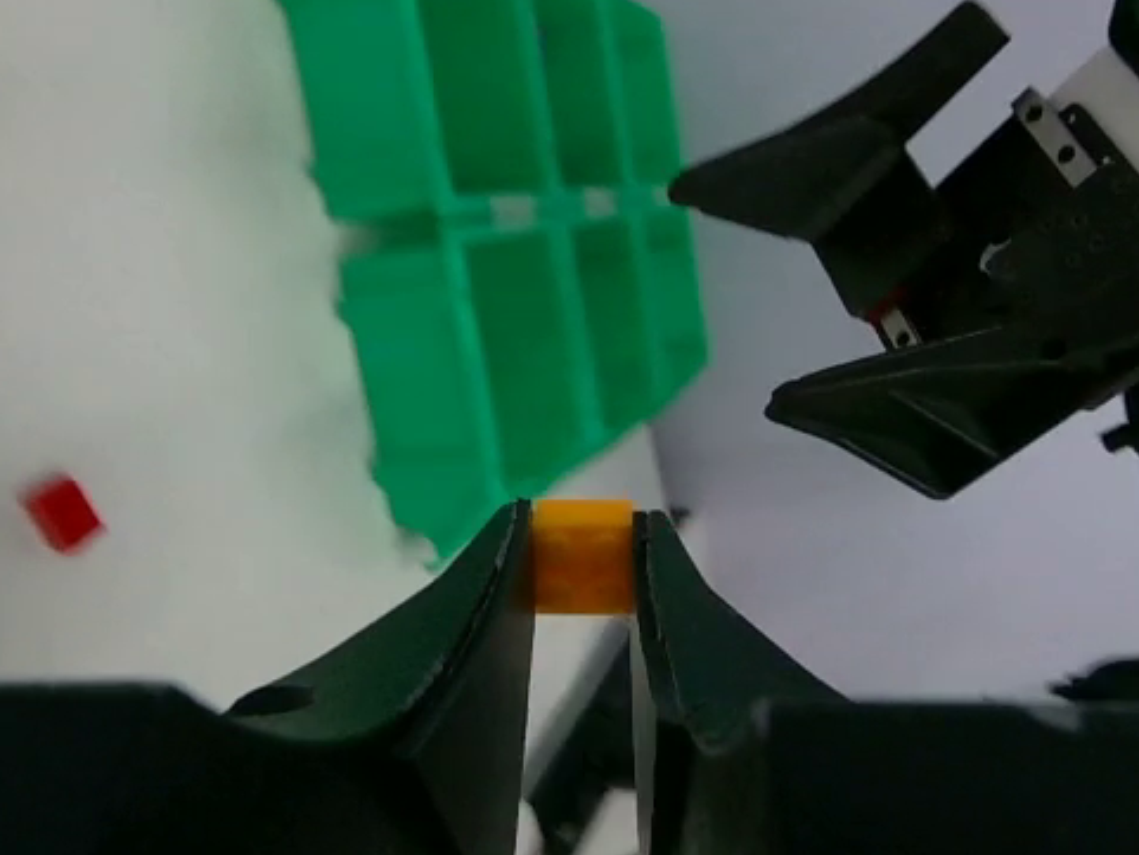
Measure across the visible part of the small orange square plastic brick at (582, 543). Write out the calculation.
True size ≈ 1.7 cm
Opposite edges: (582, 500), (582, 612)
Apparent size = 612 - 500 = 112 px
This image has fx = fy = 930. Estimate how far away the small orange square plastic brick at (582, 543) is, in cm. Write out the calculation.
Distance = focal length · true size / apparent size = 930 · 1.7 / 112 = 14.1 cm
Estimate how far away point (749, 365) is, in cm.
85.3
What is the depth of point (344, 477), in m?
0.495
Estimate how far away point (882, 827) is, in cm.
3.1
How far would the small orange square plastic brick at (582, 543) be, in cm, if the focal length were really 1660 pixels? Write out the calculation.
Distance = focal length · true size / apparent size = 1660 · 1.7 / 112 = 25.2 cm
